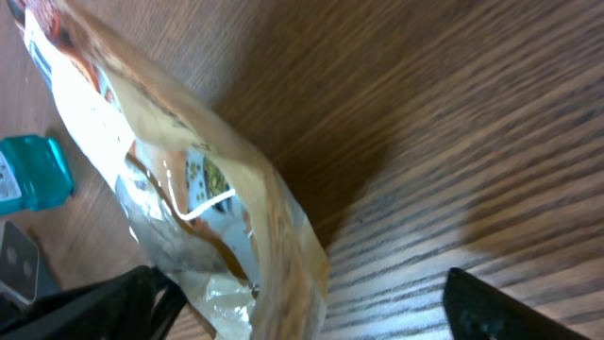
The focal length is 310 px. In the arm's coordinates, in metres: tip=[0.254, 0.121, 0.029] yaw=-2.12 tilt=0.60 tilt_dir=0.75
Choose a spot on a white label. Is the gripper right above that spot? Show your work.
White label: at (97, 126)
Where the gripper would land: (354, 230)
Offset right in the picture ~ -0.060 m
Offset up in the picture ~ 0.046 m
Picture right, in the arm's axes = (cos(yaw), sin(yaw)) = (cos(-2.12), sin(-2.12)) = (-0.522, -0.853)
Picture up, in the arm's axes = (-sin(yaw), cos(yaw)) = (0.853, -0.522)
Move = offset right * picture right + offset up * picture up = -0.060 * (-0.522, -0.853) + 0.046 * (0.853, -0.522) = (0.071, 0.027) m
Target = tip + move = (0.254, 0.121) + (0.071, 0.027) = (0.325, 0.148) m
Length of the move = sqrt(0.071**2 + 0.027**2) = 0.076 m
Lined up (within 0.02 m)? 0.076 >= 0.02, so no
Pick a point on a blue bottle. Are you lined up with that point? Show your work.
Blue bottle: at (36, 180)
Where the gripper would land: (354, 230)
Offset right in the picture ~ -0.301 m
Offset up in the picture ~ -0.029 m (measured parallel to the ground, though from here the point appears above the landing spot)
Picture right, in the arm's axes = (cos(yaw), sin(yaw)) = (cos(-2.12), sin(-2.12)) = (-0.522, -0.853)
Picture up, in the arm's axes = (-sin(yaw), cos(yaw)) = (0.853, -0.522)
Move = offset right * picture right + offset up * picture up = -0.301 * (-0.522, -0.853) + (-0.029) * (0.853, -0.522) = (0.132, 0.272) m
Target = tip + move = (0.254, 0.121) + (0.132, 0.272) = (0.386, 0.393) m
Length of the move = sqrt(0.132**2 + 0.272**2) = 0.302 m
Lined up (within 0.02 m)? 0.302 >= 0.02, so no
